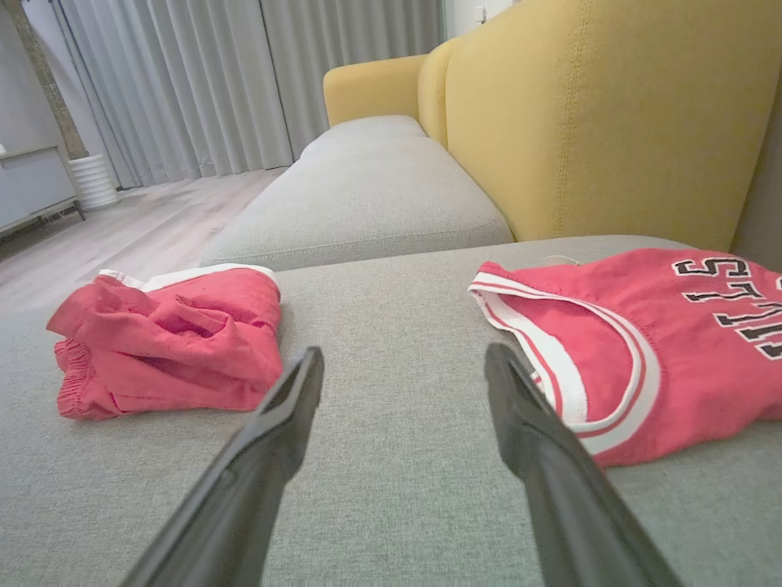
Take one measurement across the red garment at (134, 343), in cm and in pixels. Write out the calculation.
Actual span ≈ 15.9 cm
Opposite edges: (54, 349), (275, 335)
Span in the image = √((275 − 54)² + (349 − 335)²) = 221 px
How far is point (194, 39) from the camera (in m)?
3.124
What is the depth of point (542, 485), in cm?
7.3
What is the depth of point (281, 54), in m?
3.246
